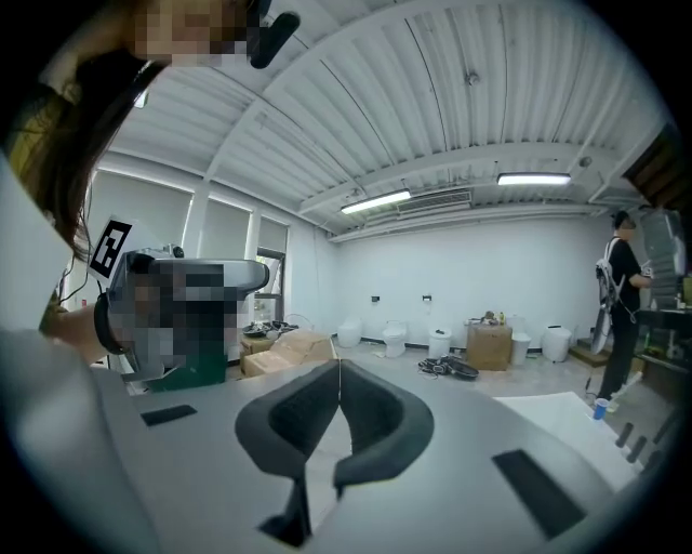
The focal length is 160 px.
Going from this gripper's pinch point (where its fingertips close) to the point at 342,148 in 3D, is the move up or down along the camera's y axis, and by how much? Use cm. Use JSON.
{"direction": "up", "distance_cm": 164.2}

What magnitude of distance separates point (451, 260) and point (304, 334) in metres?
2.92

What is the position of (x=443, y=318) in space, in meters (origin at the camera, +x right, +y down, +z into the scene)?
(1.948, 0.741, 2.802)

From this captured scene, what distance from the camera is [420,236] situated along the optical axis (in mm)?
3183

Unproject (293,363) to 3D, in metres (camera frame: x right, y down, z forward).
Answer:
(-0.466, 0.789, 1.422)

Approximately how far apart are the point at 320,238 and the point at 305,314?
179.7 centimetres

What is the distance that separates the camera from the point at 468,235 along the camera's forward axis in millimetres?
2634

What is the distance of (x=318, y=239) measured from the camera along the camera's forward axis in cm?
375.6

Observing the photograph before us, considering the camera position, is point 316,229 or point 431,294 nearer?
point 431,294

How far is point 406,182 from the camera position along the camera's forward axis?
225.2 centimetres

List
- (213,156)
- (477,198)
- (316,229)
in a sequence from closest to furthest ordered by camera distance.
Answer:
(213,156) → (477,198) → (316,229)

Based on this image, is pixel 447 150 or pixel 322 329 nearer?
pixel 447 150

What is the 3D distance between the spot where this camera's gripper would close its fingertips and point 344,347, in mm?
3445

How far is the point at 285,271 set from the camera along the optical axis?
315.4 centimetres

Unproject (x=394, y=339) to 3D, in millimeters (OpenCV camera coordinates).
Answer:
(891, 1022, 2661)

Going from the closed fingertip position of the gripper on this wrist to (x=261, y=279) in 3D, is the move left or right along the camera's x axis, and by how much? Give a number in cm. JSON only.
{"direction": "left", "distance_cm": 7.1}

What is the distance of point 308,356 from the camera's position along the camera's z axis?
146.8 cm

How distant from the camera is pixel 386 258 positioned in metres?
3.57

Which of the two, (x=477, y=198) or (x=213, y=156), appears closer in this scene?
(x=213, y=156)

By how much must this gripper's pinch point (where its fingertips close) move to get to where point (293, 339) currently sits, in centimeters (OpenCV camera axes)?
(-53.4, 59.9, 159.7)

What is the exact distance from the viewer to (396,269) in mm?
3427

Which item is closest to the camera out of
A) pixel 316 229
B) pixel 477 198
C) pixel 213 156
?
pixel 213 156

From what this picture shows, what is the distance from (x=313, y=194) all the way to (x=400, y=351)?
323.7 cm

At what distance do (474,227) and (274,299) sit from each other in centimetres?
423.4

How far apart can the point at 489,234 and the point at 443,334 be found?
6.861 feet

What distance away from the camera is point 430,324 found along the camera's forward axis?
9.623 feet

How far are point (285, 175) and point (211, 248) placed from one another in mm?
1539
